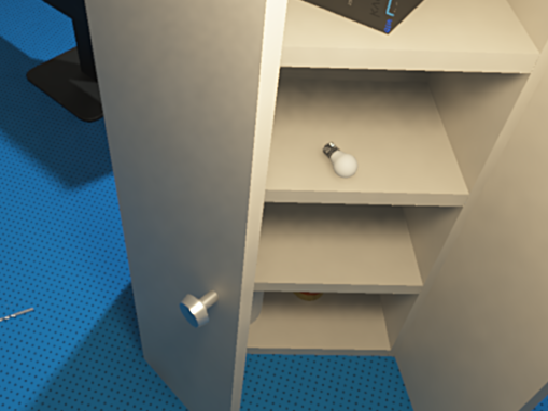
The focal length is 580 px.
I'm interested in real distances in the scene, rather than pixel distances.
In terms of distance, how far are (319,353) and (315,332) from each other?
27mm

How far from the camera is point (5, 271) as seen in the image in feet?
2.791

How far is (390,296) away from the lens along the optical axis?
0.815 m

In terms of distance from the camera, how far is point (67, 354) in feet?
2.555

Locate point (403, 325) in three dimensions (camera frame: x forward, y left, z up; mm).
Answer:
(760, -163, -152)

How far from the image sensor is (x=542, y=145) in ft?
1.543

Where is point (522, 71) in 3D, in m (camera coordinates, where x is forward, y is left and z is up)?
(0.458, -0.192, 0.104)

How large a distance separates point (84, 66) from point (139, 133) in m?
0.802

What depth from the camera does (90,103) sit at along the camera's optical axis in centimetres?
109.6

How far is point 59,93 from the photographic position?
1109mm

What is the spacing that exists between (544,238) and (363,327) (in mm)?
389

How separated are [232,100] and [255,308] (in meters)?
0.516

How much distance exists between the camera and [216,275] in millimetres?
456

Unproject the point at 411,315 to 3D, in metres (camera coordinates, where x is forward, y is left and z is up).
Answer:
(0.742, -0.170, -0.136)

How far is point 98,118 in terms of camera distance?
3.536 feet

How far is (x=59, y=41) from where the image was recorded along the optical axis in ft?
4.058
